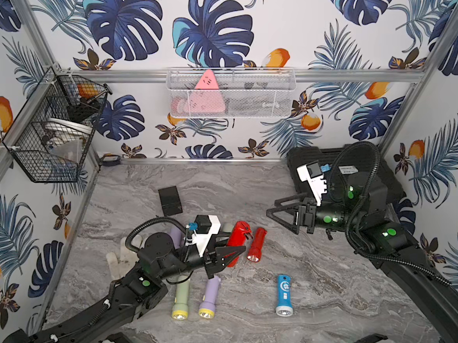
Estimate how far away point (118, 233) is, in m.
1.018
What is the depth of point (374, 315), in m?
0.851
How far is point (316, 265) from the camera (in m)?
0.947
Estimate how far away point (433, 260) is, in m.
0.929
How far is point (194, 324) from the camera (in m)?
0.833
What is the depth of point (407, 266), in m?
0.488
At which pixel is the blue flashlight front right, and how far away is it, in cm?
(284, 308), 82.0 cm
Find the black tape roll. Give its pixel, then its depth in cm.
(109, 159), 124.0 cm
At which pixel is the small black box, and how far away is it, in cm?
(169, 197), 107.4 cm
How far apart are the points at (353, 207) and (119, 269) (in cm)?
71.8
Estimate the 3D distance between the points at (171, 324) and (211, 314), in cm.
12.1
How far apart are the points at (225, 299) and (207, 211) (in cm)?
32.3
